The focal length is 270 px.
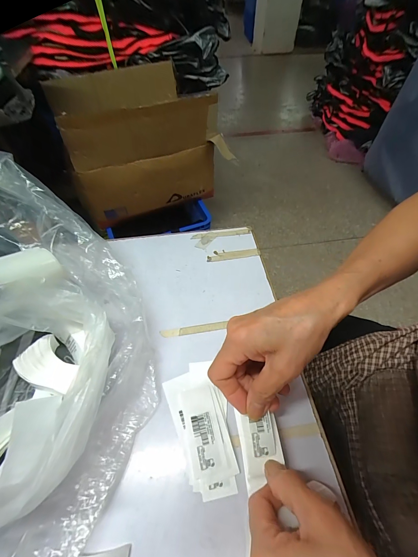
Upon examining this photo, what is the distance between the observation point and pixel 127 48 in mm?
1084

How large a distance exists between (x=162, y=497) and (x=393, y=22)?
7.556 feet

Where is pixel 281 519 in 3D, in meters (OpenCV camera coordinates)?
(0.052, 0.174, 0.194)

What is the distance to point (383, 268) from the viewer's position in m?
0.243

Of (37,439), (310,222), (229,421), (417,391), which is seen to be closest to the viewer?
(37,439)

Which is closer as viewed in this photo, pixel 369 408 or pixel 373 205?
pixel 369 408

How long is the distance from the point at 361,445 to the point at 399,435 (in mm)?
42

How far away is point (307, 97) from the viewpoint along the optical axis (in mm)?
2258

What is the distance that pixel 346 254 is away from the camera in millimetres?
1397

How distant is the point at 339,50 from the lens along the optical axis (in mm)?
1925

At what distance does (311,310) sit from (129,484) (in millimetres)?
212

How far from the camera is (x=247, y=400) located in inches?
8.88

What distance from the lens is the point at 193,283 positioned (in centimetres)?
35.3

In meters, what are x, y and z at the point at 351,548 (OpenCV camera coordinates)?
(0.080, 0.151, 0.150)

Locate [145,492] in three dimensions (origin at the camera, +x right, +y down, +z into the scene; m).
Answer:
(-0.054, 0.181, 0.226)

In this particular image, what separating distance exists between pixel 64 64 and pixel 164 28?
0.425 metres

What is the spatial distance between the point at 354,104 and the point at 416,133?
0.729m

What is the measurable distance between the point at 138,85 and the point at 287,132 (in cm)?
141.4

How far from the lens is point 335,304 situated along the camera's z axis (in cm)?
21.5

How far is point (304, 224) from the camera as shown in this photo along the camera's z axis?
1.522 metres

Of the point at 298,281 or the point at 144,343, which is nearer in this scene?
the point at 144,343

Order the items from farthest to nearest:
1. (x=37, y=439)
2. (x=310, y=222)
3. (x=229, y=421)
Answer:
1. (x=310, y=222)
2. (x=229, y=421)
3. (x=37, y=439)
